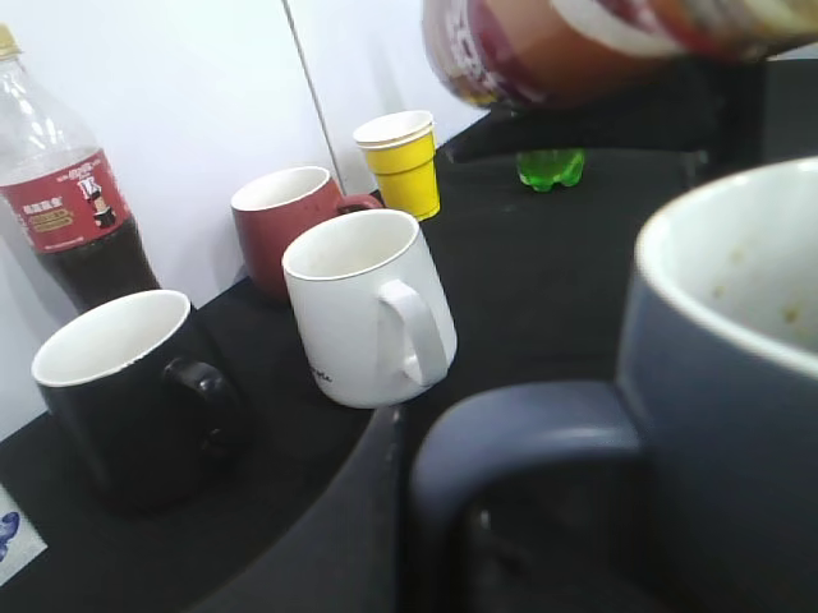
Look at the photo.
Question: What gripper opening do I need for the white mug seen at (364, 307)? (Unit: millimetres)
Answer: The physical width of the white mug seen at (364, 307) comes out to 87 mm.

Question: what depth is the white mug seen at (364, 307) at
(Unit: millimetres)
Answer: The z-distance from the camera to the white mug seen at (364, 307) is 328 mm.

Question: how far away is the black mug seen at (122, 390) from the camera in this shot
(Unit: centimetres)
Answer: The camera sees the black mug seen at (122, 390) at a depth of 29.9 cm.

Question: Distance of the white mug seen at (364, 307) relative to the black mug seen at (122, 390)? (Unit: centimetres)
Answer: In the real scene, the black mug seen at (122, 390) and the white mug seen at (364, 307) are separated by 12.2 cm, point to point.

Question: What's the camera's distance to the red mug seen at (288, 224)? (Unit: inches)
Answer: The z-distance from the camera to the red mug seen at (288, 224) is 17.9 in.

